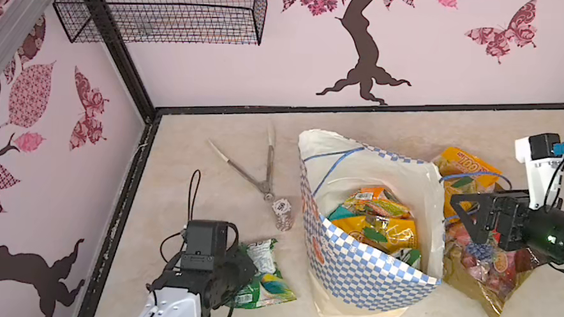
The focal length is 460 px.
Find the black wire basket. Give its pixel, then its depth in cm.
(150, 6), 124.1 cm
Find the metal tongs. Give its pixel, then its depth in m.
(267, 192), 1.061 m
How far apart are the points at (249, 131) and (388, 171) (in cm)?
45.2
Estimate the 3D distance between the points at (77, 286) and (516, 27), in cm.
114.1
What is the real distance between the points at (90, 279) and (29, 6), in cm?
56.4
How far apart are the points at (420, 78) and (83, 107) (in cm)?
80.0
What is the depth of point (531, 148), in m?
0.575
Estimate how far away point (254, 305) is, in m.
0.860
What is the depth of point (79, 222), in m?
0.961
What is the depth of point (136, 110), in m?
1.231
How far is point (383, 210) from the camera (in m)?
0.928
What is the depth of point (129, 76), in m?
1.148
